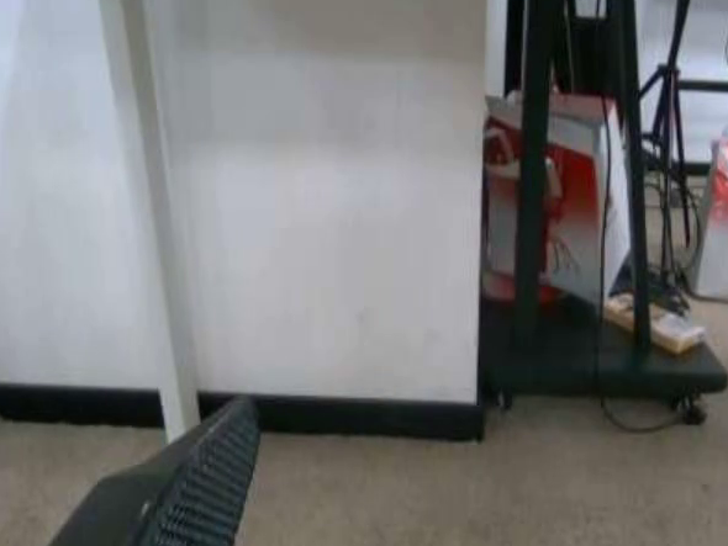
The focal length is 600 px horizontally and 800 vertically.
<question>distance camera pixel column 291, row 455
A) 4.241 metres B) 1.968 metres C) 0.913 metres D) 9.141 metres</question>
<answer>C) 0.913 metres</answer>
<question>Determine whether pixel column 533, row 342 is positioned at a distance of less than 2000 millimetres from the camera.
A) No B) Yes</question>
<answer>B) Yes</answer>
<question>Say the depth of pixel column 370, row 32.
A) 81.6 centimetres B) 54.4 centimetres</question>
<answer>A) 81.6 centimetres</answer>
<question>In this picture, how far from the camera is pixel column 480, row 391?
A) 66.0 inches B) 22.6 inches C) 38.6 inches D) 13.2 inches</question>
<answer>C) 38.6 inches</answer>
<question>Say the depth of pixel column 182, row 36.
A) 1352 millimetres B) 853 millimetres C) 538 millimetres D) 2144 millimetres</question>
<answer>B) 853 millimetres</answer>
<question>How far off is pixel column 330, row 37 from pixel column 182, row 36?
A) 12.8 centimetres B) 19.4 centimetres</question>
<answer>B) 19.4 centimetres</answer>
